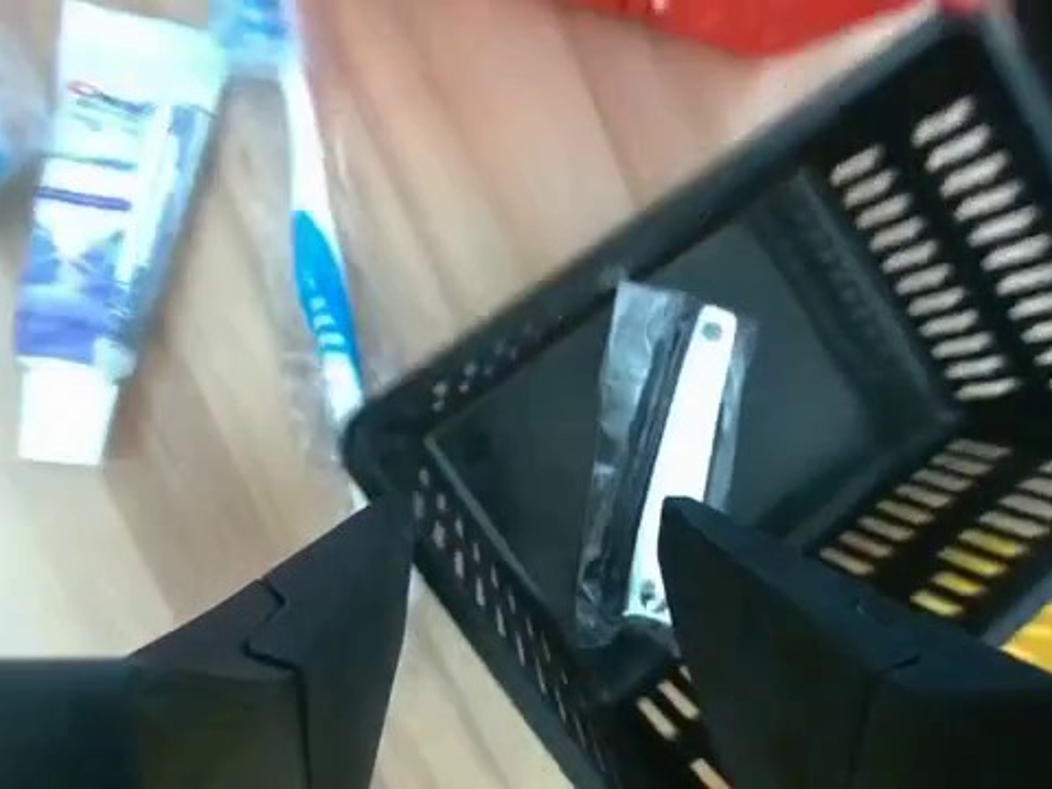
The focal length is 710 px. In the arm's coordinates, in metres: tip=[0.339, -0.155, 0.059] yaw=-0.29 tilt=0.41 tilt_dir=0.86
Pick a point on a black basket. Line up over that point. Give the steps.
Black basket: at (443, 439)
Where the gripper would land: (480, 477)
Gap right in the image ≈ -0.009 m
Gap up in the image ≈ 0.009 m
Image right, in the arm's axes = (cos(yaw), sin(yaw)) = (cos(-0.29), sin(-0.29)) = (0.958, -0.286)
Image up, in the arm's axes = (-sin(yaw), cos(yaw)) = (0.286, 0.958)
Move = gap right × image right + gap up × image up = -0.009 × (0.958, -0.286) + 0.009 × (0.286, 0.958) = (-0.006, 0.011) m
Goal = tip + move = (0.339, -0.155) + (-0.006, 0.011) = (0.333, -0.144) m
Distance to move = √((-0.006)² + 0.011²) = 0.013 m
Lined up before moving (within 0.02 m)? 0.013 < 0.02, so yes
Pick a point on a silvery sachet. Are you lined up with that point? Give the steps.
Silvery sachet: at (658, 459)
Where the gripper would land: (480, 477)
Gap right in the image ≈ 0.042 m
Gap up in the image ≈ 0.004 m
Image right, in the arm's axes = (cos(yaw), sin(yaw)) = (cos(-0.29), sin(-0.29)) = (0.958, -0.286)
Image up, in the arm's axes = (-sin(yaw), cos(yaw)) = (0.286, 0.958)
Move = gap right × image right + gap up × image up = 0.042 × (0.958, -0.286) + 0.004 × (0.286, 0.958) = (0.041, -0.008) m
Goal = tip + move = (0.339, -0.155) + (0.041, -0.008) = (0.380, -0.163) m
Distance to move = √(0.041² + (-0.008)²) = 0.042 m
Lined up (within 0.02 m)? 0.042 ≥ 0.02, so no
